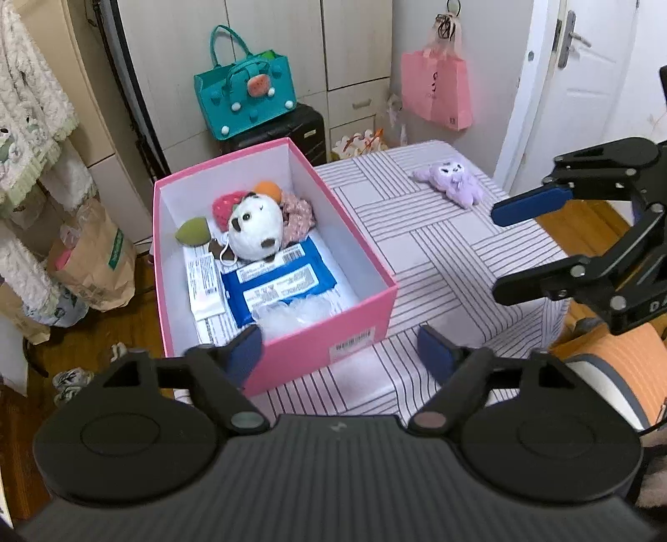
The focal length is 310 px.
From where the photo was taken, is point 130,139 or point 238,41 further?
point 130,139

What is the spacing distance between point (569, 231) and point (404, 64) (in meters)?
1.178

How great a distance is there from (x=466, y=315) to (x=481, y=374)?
303 mm

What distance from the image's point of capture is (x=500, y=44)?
710 mm

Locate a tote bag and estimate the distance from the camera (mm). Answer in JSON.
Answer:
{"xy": [246, 98], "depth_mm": 831}

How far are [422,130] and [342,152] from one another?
0.380m

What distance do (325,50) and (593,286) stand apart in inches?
48.75

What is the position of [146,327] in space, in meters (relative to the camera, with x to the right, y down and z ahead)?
(-0.773, 0.284, 1.073)

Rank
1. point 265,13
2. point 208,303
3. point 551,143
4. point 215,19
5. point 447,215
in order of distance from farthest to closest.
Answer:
1. point 551,143
2. point 265,13
3. point 215,19
4. point 447,215
5. point 208,303

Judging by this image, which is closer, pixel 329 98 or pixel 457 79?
pixel 457 79

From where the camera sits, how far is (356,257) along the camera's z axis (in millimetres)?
324

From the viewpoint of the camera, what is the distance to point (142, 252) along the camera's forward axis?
126.1 centimetres

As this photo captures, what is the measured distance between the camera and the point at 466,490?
39mm

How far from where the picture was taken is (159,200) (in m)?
0.366

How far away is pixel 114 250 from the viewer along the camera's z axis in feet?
2.975

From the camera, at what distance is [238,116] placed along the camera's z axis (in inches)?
33.84

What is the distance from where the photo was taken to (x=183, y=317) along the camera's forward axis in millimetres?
304

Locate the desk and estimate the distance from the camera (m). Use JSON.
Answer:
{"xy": [450, 259], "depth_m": 0.414}

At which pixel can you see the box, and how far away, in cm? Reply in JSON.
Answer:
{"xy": [354, 329], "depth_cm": 27.6}

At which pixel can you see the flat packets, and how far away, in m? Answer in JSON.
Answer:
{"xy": [277, 288], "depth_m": 0.370}

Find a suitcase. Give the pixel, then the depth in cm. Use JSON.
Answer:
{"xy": [288, 129], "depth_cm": 94.2}

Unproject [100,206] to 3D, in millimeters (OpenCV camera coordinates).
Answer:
(-877, -191, 901)

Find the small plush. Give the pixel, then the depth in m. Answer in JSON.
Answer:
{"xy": [455, 181], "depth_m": 0.475}
